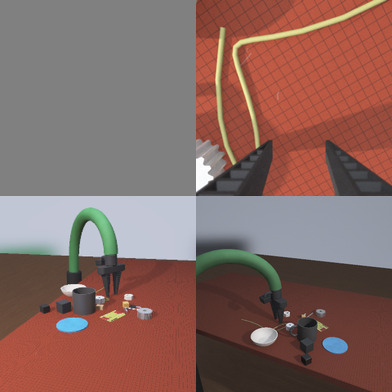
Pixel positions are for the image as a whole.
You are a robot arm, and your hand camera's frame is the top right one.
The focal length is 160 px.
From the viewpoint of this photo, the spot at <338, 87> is 12.7 centimeters away.
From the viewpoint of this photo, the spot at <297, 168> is 14.0 centimeters away.
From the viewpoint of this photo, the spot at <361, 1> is 11.6 centimeters away.
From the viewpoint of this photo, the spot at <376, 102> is 12.7 centimeters away.
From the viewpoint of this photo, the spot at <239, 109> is 13.5 centimeters away.
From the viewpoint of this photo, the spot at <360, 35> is 11.9 centimeters away.
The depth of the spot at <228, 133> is 13.9 centimeters.
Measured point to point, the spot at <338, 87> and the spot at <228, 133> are 10.0 centimeters apart.
